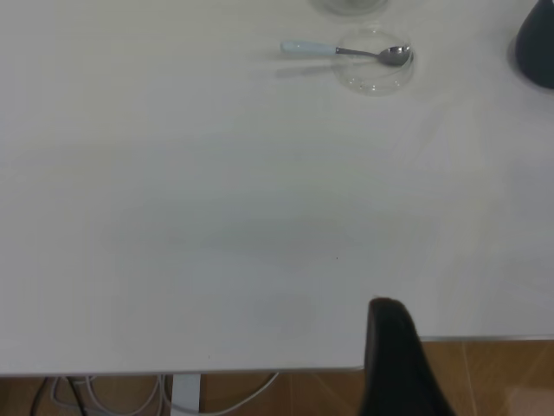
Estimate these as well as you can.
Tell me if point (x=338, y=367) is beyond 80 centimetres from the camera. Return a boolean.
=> false
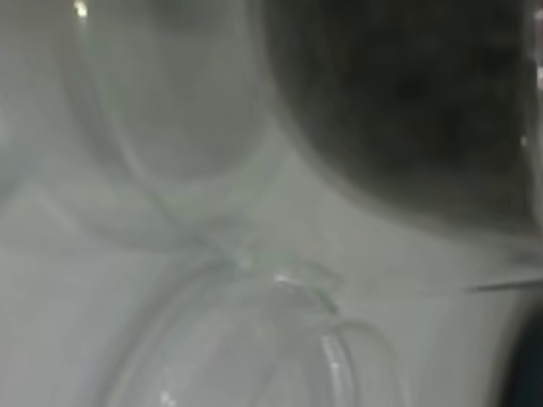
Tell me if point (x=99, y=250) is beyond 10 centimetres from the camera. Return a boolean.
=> true
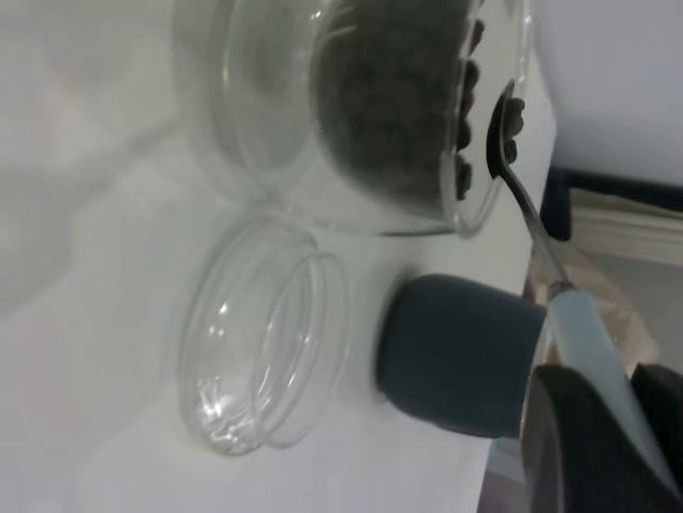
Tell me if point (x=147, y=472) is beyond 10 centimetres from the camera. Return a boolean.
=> true
